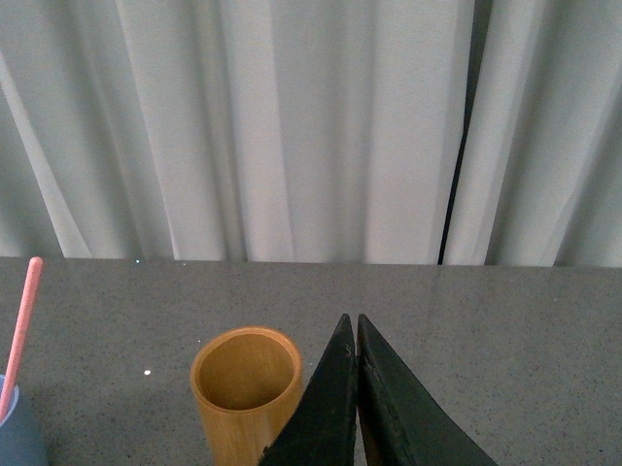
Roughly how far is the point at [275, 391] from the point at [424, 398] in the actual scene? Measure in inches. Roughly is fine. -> 11 inches
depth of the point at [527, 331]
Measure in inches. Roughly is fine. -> 19 inches
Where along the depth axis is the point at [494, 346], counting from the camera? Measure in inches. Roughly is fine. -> 19 inches
